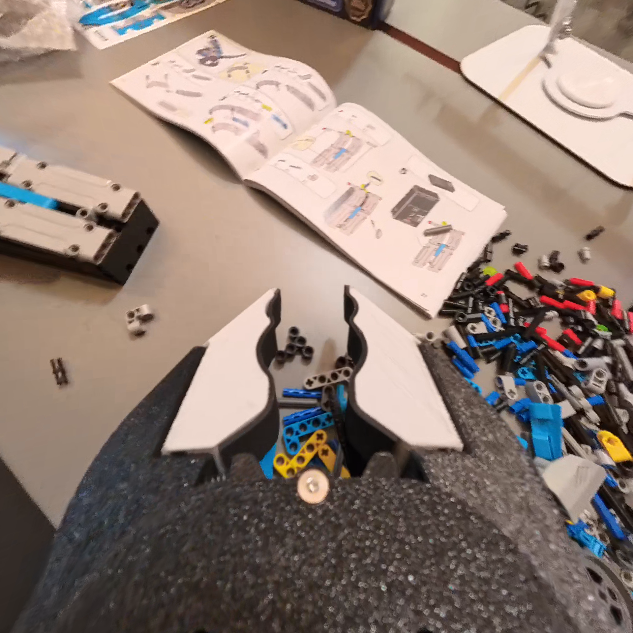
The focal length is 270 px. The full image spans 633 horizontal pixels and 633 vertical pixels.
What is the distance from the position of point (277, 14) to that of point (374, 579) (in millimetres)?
480

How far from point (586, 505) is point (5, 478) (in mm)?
303

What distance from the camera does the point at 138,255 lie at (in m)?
0.192

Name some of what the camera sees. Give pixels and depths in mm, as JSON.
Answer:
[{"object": "yellow beam", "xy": [301, 455], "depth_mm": 152}, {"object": "grey beam", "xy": [328, 376], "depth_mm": 165}, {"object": "black pin", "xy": [59, 371], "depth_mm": 160}, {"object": "booklet", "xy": [308, 164], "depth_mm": 215}, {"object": "assembly", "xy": [78, 219], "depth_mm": 163}, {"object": "grey connector", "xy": [138, 316], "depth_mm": 173}]

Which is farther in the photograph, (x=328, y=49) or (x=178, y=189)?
(x=328, y=49)

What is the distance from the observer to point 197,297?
0.186 m

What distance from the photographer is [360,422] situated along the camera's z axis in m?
0.070

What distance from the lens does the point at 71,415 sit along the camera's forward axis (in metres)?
0.156

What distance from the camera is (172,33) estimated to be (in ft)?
0.940

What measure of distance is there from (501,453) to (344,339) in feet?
0.406

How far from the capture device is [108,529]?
0.049 metres

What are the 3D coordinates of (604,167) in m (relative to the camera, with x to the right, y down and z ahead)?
(0.269, -0.139, 0.248)

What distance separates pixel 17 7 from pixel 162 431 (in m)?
0.394

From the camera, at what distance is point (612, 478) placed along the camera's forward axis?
0.151 meters

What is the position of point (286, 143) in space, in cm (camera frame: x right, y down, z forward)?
(-2.7, -15.3, 23.5)

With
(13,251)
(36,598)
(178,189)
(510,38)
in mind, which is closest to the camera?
(36,598)

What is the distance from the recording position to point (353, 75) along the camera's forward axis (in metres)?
0.281

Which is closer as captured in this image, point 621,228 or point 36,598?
point 36,598
